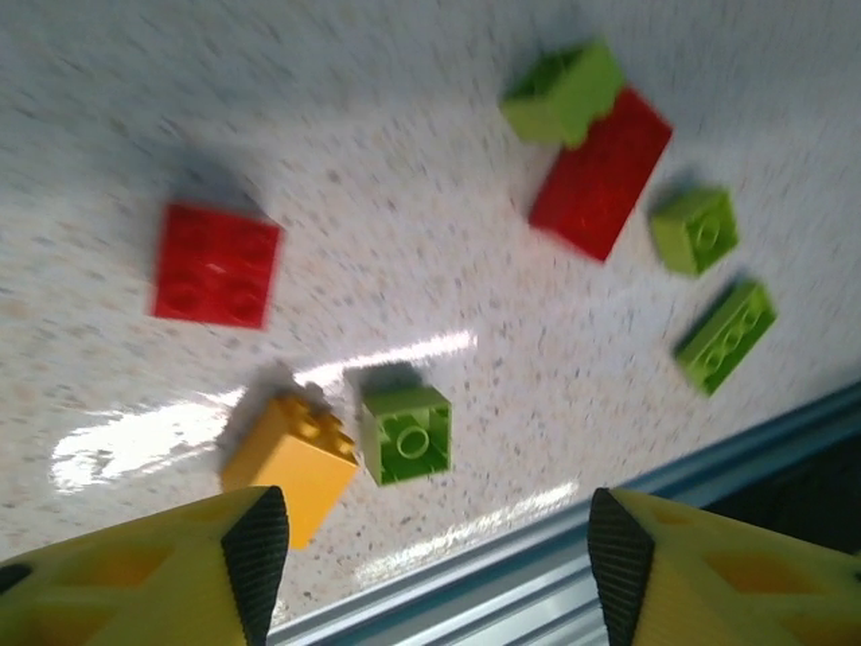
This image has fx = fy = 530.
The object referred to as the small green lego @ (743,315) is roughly 6.6 centimetres long.
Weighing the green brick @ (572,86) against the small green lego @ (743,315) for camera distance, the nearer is the green brick.
